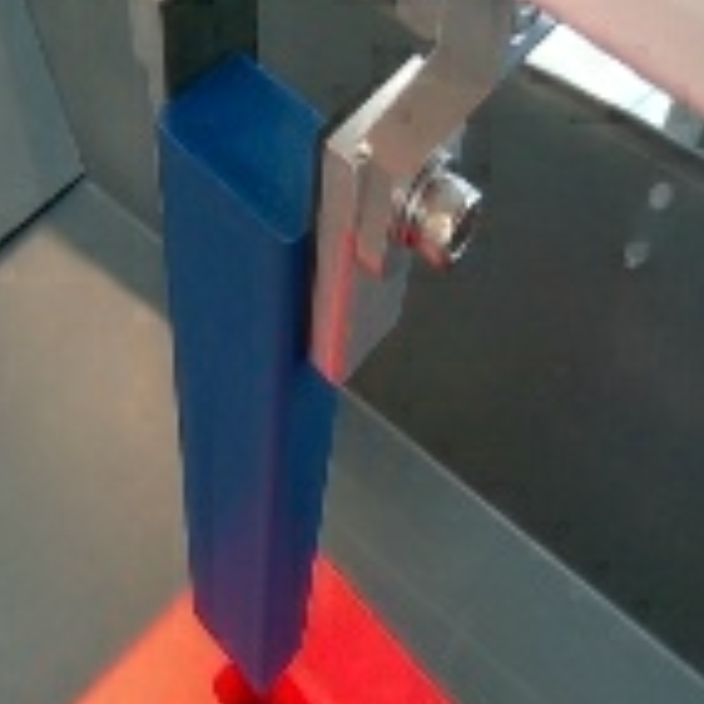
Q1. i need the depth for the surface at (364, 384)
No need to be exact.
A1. Around 0.41 metres

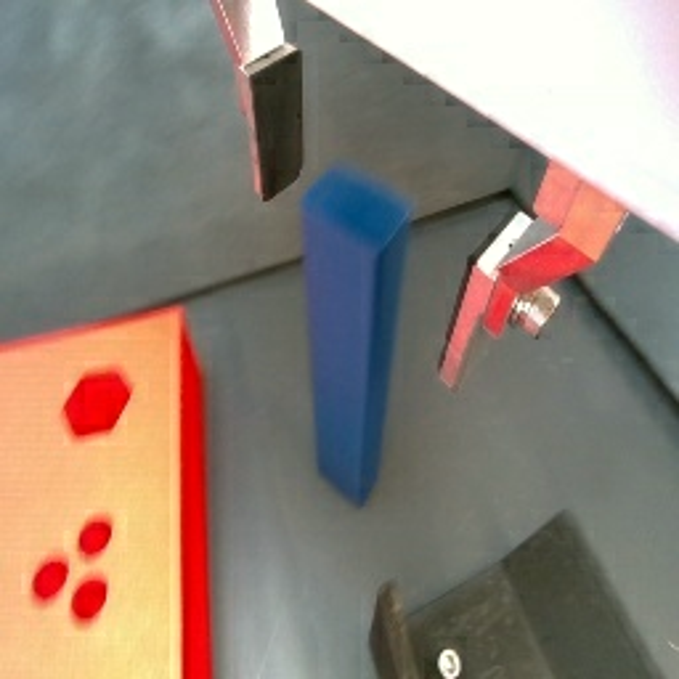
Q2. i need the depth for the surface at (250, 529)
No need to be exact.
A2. Around 0.24 metres

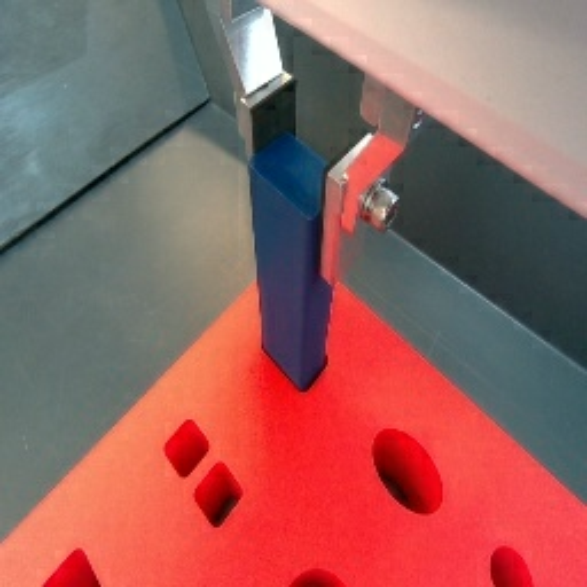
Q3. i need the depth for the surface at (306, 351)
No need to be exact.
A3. Around 0.18 metres

